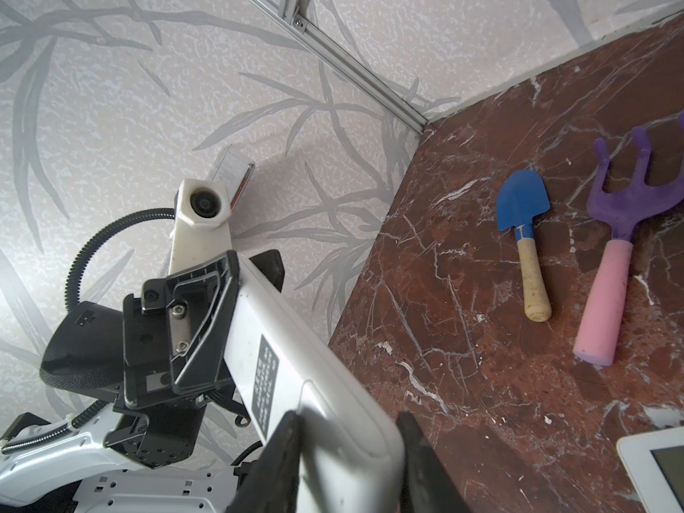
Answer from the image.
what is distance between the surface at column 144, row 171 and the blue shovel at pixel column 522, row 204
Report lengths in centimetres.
Best guess: 70.0 centimetres.
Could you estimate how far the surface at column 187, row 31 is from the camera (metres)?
Close to 0.604 metres.
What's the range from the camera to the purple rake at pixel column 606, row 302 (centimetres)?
It's about 23.9 centimetres away.
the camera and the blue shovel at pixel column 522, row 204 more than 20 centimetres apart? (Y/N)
Y
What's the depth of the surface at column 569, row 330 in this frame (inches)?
Maybe 10.7 inches.
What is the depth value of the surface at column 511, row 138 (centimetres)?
Looks like 44.4 centimetres.
